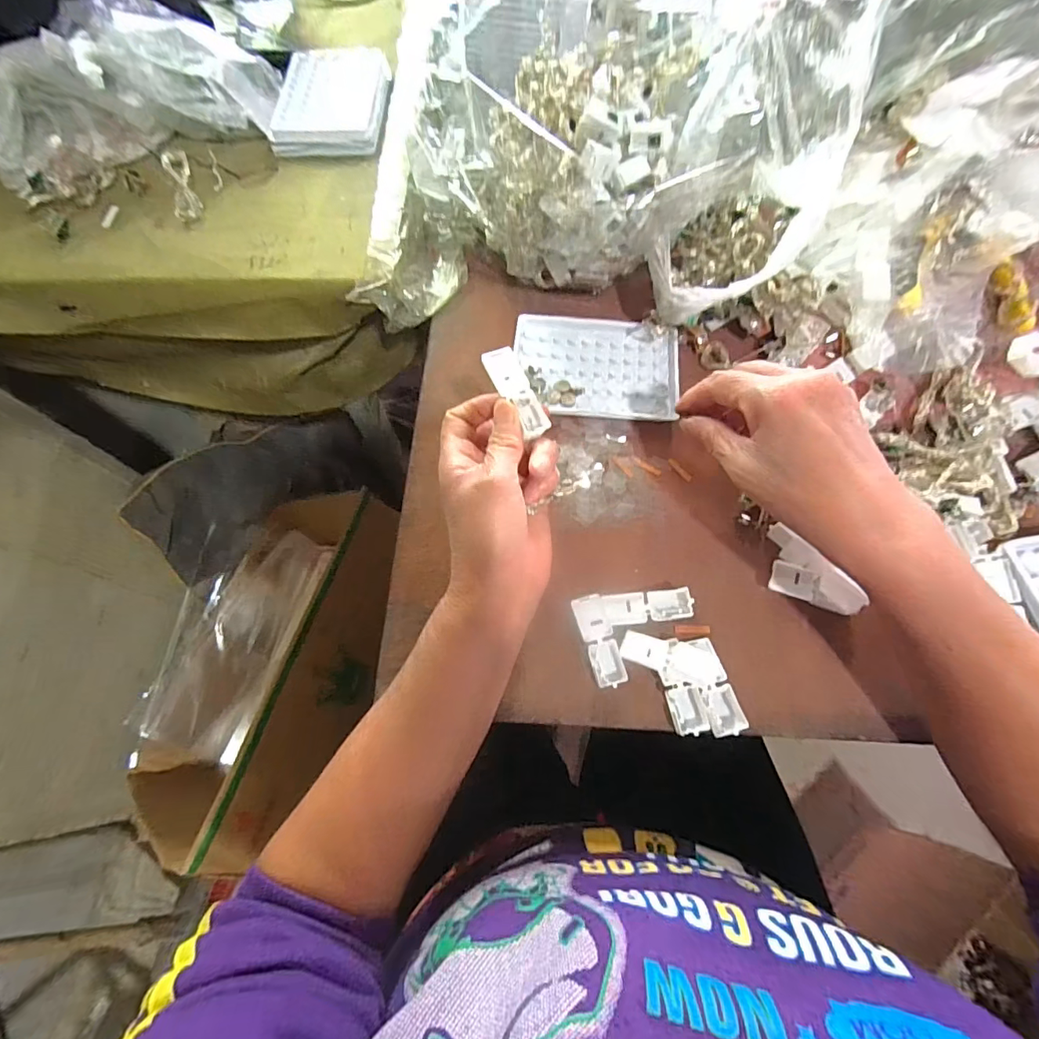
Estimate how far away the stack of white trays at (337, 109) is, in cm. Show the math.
Opposite edges: (275, 103), (388, 103)
Actual size ≈ 10.6 cm
Size in the image = 388 - 275 = 113 px
Focal length ≈ 500 px
Distance from the camera = focal length * actual size / size in the image = 500 * 10.6 / 113 = 46.9 cm
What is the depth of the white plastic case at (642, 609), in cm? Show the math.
Opposite edges: (605, 612), (694, 602)
Actual size ≈ 5.7 cm
Size in the image = sqrt((694 - 605)^2 + (612 - 602)^2) = 90 px
Distance from the camera = focal length * actual size / size in the image = 500 * 5.7 / 90 = 31.7 cm
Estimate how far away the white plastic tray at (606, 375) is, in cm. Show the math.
Opposite edges: (513, 352), (679, 363)
Actual size ≈ 13.3 cm
Size in the image = sqrt((679 - 513)^2 + (363 - 352)^2) = 166 px
Distance from the camera = focal length * actual size / size in the image = 500 * 13.3 / 166 = 40.1 cm
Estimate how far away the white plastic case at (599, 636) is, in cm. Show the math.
Opposite edges: (584, 596), (615, 687)
Actual size ≈ 6.0 cm
Size in the image = sqrt((615 - 584)^2 + (687 - 596)^2) = 96 px
Distance from the camera = focal length * actual size / size in the image = 500 * 6.0 / 96 = 31.2 cm
